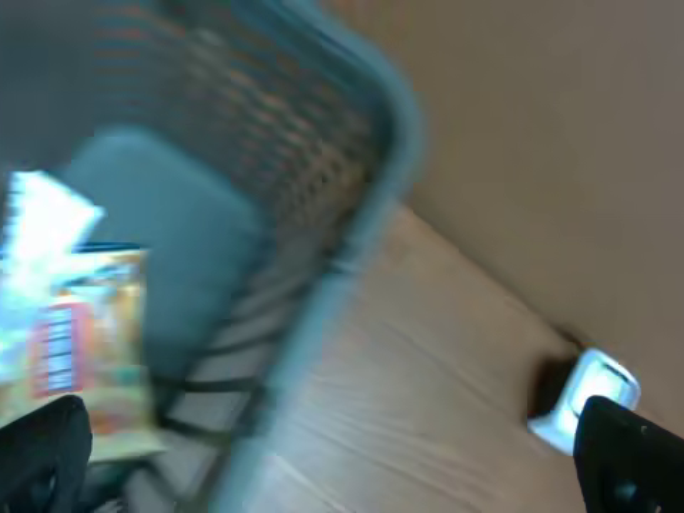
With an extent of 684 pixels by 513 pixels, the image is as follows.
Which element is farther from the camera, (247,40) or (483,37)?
(483,37)

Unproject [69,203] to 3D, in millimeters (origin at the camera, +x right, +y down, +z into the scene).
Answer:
(-267, -52, 441)

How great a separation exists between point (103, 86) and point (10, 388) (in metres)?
0.292

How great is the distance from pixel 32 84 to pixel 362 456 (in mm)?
500

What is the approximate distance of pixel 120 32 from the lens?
1.326 feet

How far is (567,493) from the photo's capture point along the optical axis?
2.106ft

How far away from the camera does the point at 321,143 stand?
1.333ft

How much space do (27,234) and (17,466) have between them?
397mm

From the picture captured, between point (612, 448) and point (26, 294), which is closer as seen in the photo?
point (612, 448)

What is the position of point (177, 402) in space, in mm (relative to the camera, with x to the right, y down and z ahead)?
(-161, 143, 445)

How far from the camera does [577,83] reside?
442 millimetres

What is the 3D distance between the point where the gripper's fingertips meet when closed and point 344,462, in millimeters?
480

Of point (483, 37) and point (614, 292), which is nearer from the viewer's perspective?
point (483, 37)

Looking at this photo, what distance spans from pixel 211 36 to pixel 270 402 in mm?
303

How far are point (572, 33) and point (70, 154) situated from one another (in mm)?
495

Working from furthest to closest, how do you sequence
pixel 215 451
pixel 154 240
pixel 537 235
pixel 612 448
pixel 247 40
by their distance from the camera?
pixel 537 235 → pixel 154 240 → pixel 247 40 → pixel 215 451 → pixel 612 448

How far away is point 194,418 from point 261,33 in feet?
1.003

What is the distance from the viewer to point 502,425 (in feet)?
2.077

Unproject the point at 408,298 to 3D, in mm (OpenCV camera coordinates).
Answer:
(89, 57, 635)

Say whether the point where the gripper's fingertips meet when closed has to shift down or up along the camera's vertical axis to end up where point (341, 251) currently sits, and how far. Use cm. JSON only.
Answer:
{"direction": "up", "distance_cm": 3.7}

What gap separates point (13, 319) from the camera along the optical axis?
36.5cm

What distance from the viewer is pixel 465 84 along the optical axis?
0.502 meters

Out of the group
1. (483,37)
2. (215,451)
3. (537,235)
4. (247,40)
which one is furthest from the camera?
(537,235)

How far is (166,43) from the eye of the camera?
40.5 centimetres

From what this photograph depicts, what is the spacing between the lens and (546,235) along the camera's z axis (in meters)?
0.604

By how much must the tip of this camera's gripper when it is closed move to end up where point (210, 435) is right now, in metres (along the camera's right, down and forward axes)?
(-0.080, 0.080, 0.196)

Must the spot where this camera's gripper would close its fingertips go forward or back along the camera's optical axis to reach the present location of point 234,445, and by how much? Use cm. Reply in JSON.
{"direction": "forward", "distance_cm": 14.4}
